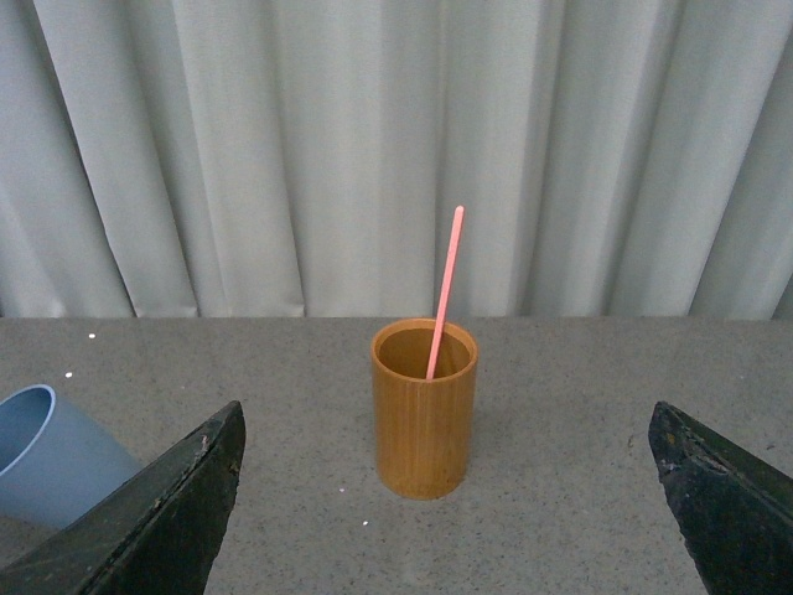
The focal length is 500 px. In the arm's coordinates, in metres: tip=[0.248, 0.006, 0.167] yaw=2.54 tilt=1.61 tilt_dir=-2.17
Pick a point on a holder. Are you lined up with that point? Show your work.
Holder: pixel (424, 428)
Where the gripper would land if lowered straight down: below the picture
Error right in the picture ≈ 0.005 m
Error up in the picture ≈ 0.203 m
Picture right, in the arm's axes = (cos(yaw), sin(yaw)) = (cos(2.54), sin(2.54)) = (-0.824, 0.566)
Picture up, in the arm's axes = (-sin(yaw), cos(yaw)) = (-0.566, -0.824)
Move = error right × picture right + error up × picture up = 0.005 × (-0.824, 0.566) + 0.203 × (-0.566, -0.824) = (-0.119, -0.164) m
Target = tip + move = (0.248, 0.006) + (-0.119, -0.164) = (0.129, -0.158) m
Distance to move = √((-0.119)² + (-0.164)²) = 0.203 m
Lined up (within 0.02 m)? 0.203 ≥ 0.02, so no
